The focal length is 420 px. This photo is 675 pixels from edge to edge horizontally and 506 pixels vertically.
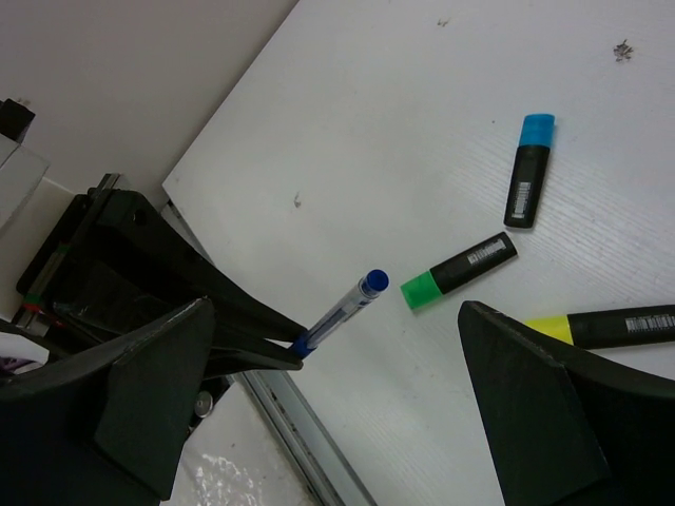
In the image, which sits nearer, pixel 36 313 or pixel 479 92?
pixel 36 313

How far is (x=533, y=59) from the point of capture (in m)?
0.41

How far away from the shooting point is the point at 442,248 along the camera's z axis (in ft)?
1.29

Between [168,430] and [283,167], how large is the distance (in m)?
0.47

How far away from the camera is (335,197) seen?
48.6cm

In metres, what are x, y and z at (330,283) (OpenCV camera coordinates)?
(-0.004, 0.034, 0.451)

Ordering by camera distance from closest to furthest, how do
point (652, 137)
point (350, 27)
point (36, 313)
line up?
point (36, 313) < point (652, 137) < point (350, 27)

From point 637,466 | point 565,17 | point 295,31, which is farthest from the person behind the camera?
point 295,31

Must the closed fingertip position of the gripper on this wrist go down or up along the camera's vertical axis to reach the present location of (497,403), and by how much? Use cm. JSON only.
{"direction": "down", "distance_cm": 2.1}

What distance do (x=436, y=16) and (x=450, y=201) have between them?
0.25 m

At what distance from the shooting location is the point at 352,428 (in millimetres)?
384

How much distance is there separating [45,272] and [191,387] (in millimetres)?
86

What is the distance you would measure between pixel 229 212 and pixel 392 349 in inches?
12.49

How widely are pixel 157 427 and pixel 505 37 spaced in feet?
1.57

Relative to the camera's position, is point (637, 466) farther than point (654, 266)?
No

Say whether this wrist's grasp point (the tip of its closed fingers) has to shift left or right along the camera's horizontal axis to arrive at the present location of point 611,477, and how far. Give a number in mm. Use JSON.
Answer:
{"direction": "right", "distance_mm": 45}

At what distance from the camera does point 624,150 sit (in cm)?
33.5

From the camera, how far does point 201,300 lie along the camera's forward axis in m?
0.14

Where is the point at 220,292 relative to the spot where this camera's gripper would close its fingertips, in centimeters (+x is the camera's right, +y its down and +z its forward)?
(-5.7, 0.0, 6.2)

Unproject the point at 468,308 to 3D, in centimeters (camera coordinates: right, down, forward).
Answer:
(4.5, 1.9, 13.9)

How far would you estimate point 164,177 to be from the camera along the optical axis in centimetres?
71.4

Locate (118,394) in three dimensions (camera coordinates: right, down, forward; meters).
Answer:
(-0.046, 0.030, 0.087)

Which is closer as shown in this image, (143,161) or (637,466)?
(637,466)

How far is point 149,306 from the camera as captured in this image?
183mm

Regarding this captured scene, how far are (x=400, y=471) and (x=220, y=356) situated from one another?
21.4 centimetres

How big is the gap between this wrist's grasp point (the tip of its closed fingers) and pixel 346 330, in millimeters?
279

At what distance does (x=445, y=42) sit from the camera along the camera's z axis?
47.2 cm
